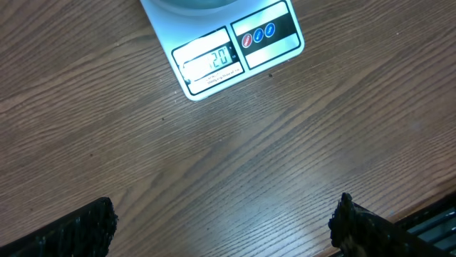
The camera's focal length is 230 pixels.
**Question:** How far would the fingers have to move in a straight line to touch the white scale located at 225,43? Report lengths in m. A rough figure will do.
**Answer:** 0.21 m

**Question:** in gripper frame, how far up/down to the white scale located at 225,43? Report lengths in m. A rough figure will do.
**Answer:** up 0.04 m

